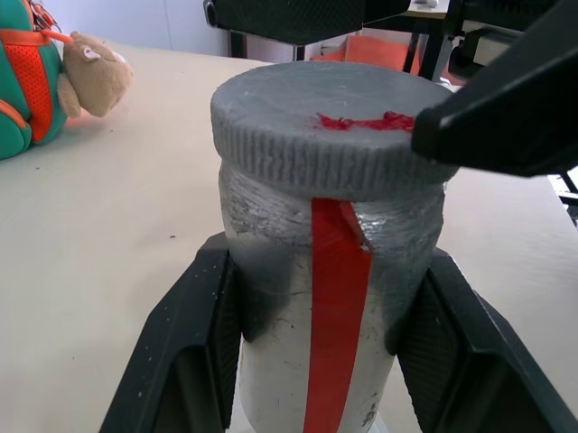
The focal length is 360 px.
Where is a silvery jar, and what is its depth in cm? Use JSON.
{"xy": [272, 362], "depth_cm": 7.6}
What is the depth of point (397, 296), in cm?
6.6
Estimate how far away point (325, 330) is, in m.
0.07
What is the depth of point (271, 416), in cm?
8.6
